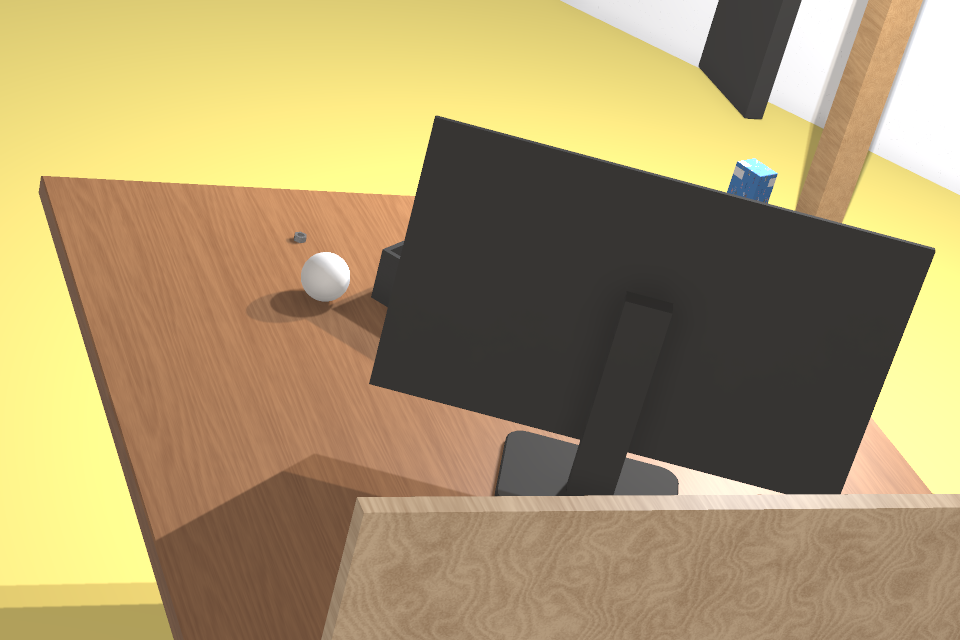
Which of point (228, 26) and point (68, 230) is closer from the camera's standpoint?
point (68, 230)

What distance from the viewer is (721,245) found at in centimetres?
233.2

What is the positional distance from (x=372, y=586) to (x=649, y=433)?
87.0 cm

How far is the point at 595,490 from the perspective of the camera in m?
2.474

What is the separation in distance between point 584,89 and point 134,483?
309.4cm

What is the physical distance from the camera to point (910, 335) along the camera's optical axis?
4500 millimetres

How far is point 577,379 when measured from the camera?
243.5 centimetres

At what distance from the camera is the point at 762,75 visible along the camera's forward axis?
17.299ft

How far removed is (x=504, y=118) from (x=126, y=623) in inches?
86.18

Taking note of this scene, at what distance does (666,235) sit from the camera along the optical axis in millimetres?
2334

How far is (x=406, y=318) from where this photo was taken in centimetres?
242.3

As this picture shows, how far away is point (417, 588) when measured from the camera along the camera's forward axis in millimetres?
1657

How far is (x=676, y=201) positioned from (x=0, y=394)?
5.259 feet

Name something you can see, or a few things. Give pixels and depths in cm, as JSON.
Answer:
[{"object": "ball", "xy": [325, 276], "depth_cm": 271.4}]

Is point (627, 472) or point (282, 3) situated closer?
point (627, 472)

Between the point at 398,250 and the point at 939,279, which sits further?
the point at 939,279

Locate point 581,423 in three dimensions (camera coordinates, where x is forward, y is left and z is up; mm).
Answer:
(2463, -120, -122)

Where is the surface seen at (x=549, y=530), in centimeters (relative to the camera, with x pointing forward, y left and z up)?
(166.9, -5.6, -16.9)
